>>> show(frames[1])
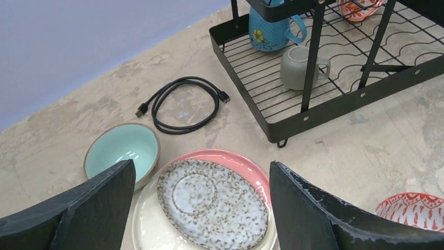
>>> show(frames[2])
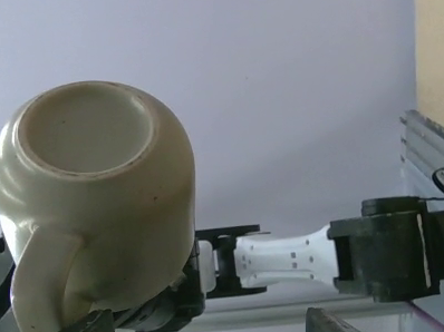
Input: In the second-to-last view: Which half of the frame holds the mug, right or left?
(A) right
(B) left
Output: (A) right
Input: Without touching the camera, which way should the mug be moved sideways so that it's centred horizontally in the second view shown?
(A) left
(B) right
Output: (B) right
